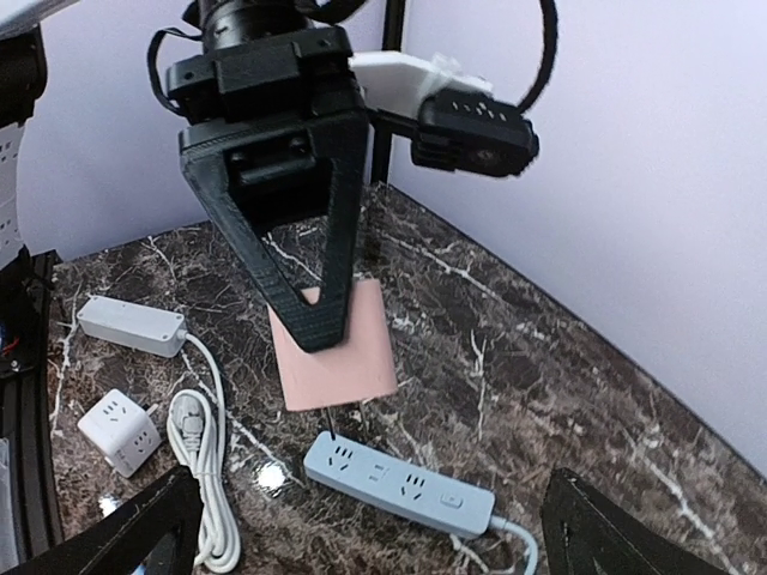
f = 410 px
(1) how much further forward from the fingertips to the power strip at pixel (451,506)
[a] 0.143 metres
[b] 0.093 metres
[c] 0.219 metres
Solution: a
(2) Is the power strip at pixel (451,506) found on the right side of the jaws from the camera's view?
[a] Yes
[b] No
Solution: a
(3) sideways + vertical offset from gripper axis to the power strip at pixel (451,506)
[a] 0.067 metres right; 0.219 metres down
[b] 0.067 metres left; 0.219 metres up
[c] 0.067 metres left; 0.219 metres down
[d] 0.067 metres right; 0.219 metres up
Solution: a
